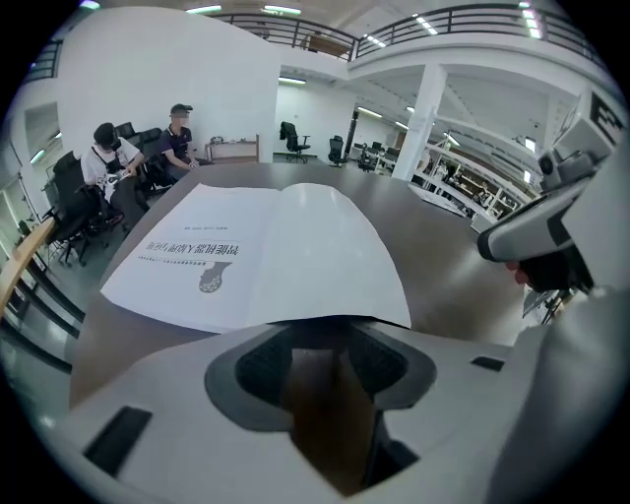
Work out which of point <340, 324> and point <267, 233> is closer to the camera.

point <340, 324>

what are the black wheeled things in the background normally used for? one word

Sitting

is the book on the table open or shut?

The book is open.

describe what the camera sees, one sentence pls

A gripper's view of a brown table with printed matter on it, in a bright white room with two seated people, office chairs and an upper level with railings.

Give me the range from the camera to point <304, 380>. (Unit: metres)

roughly 0.089 m

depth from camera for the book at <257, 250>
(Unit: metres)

roughly 0.158 m

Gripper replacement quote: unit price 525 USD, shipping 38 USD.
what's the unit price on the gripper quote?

525 USD

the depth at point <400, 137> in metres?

roughly 5.098 m

